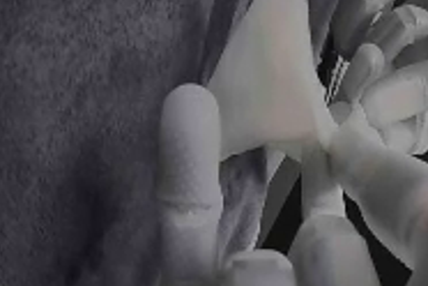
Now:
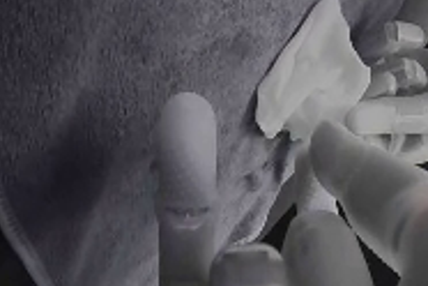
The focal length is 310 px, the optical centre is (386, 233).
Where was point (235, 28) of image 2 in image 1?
[105, 54]
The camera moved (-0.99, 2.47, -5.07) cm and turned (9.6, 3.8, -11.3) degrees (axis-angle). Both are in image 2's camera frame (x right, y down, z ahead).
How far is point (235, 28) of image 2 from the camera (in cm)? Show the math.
Match in image 1: (105, 54)
Lens distortion: too large to triangulate
Depth by eye ≈ 11.2 cm
